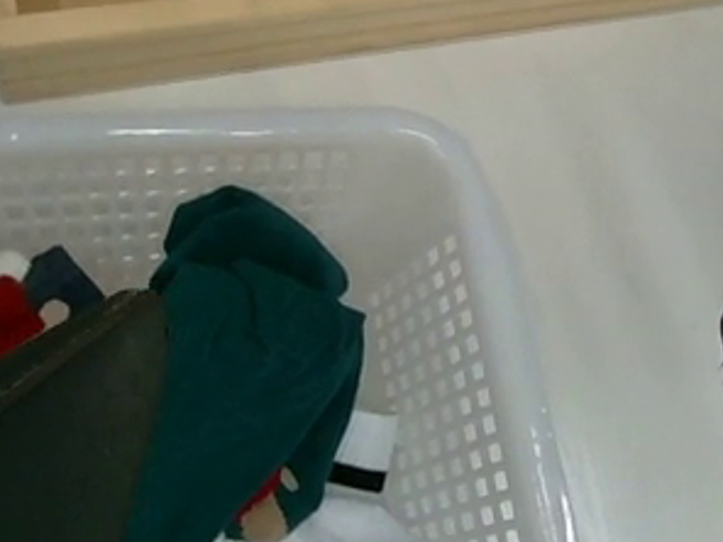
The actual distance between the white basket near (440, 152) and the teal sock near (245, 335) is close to 10.4 cm.
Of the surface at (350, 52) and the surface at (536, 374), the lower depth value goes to the surface at (536, 374).
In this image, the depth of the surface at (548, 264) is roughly 48.6 cm.
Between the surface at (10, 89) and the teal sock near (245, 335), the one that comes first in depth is the teal sock near (245, 335).
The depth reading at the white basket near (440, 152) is 37.6 cm.
